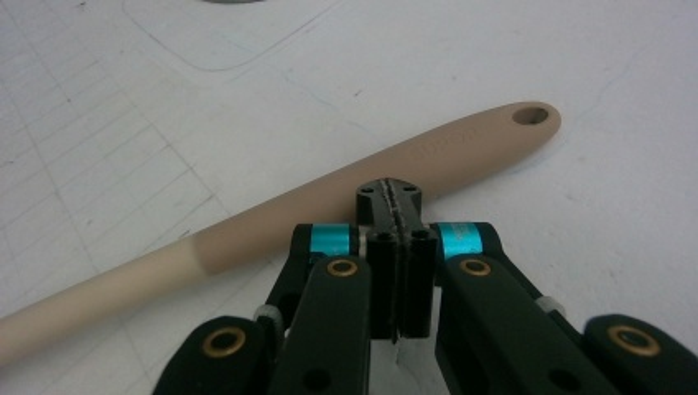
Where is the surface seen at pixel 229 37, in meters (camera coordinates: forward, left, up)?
(0.191, 0.064, 0.086)

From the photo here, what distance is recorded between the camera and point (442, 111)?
0.453 feet

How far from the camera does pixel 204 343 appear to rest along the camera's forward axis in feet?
0.177

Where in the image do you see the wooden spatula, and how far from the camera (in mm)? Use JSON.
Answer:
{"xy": [272, 236], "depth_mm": 93}

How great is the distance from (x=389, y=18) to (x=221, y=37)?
0.297ft

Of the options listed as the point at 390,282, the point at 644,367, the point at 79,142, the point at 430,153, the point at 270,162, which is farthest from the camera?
the point at 79,142

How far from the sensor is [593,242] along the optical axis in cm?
10.2

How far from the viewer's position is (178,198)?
13.8 centimetres

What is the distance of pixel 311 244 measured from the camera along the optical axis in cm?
7.8

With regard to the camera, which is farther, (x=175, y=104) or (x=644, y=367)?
(x=175, y=104)

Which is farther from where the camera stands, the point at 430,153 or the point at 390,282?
the point at 430,153

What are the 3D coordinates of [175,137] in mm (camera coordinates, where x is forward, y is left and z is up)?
(156, 76, 26)

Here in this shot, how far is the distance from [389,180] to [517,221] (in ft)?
0.153

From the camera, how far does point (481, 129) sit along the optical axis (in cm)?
10.0

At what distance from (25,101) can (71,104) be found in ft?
0.110

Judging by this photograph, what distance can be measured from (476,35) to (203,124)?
0.127 m

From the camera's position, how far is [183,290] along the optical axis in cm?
11.6

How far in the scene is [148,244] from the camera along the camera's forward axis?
0.422 ft
